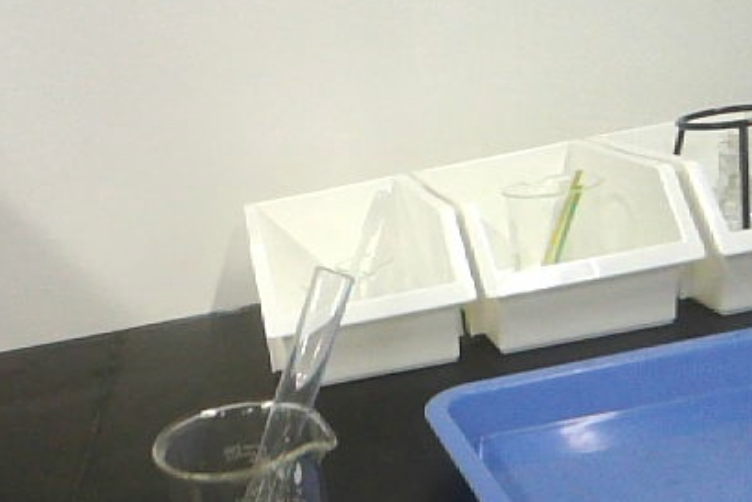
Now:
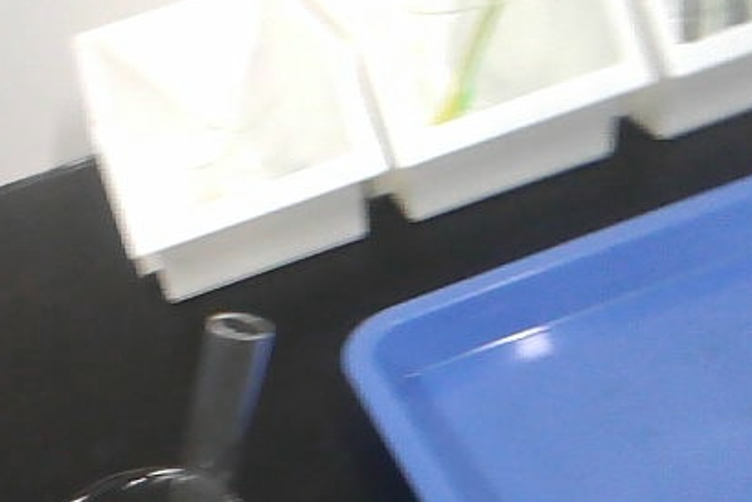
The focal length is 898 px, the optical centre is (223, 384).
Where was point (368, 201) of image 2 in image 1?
[467, 338]
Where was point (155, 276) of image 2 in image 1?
[282, 376]
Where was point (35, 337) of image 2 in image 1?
[179, 406]
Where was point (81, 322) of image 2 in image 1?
[218, 399]
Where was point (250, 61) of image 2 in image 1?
[384, 238]
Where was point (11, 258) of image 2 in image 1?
[169, 361]
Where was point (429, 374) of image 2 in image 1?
[497, 438]
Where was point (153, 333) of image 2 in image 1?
hidden
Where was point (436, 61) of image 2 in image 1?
[533, 238]
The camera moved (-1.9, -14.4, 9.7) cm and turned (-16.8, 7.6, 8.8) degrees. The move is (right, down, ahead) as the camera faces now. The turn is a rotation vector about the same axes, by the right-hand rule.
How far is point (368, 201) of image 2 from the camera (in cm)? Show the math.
Same point in image 1: (467, 338)
Lens distortion: small
Without the rotation = (467, 338) rotated by (16.8, -7.6, -8.8) degrees = (323, 38)
Disparity in y = 38 − 201 = -163 px
Pixels from centre = 38 − 384 = -346 px
Depth = (focal length × move down − pixels from centre × move ahead) ÷ disparity = (898 × (-14.4) − (-346) × 9.7) ÷ (-163) = (-12931.2 − (-3356.2)) ÷ (-163) = -9575 ÷ (-163) = 58.7 cm
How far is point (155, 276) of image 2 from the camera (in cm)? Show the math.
Same point in image 1: (282, 376)
Lens distortion: small
Without the rotation = (282, 376) rotated by (16.8, -7.6, -8.8) degrees = (139, 105)
Disparity in y = 105 − 276 = -171 px
Pixels from centre = 105 − 384 = -279 px
Depth = (focal length × move down − pixels from centre × move ahead) ÷ disparity = (898 × (-14.4) − (-279) × 9.7) ÷ (-171) = (-12931.2 − (-2706.3)) ÷ (-171) = -10224.9 ÷ (-171) = 59.8 cm
